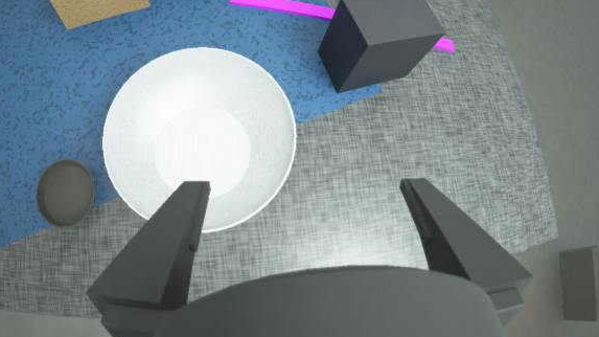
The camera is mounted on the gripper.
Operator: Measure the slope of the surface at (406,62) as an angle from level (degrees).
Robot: 90 degrees
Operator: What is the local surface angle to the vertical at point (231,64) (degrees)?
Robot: 13 degrees
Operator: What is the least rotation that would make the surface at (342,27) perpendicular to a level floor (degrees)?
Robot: 0 degrees
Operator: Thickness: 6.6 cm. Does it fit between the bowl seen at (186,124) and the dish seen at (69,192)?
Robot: no
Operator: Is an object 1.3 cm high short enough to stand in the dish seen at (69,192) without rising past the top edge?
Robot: no
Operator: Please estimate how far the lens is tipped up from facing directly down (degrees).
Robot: 18 degrees
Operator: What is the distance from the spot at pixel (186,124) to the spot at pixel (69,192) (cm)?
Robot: 11.5 cm
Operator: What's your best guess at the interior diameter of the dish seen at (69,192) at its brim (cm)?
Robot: 5.4 cm
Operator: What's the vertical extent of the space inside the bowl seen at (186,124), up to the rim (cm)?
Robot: 4.4 cm
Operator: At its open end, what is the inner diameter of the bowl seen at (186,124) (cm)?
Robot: 13.2 cm
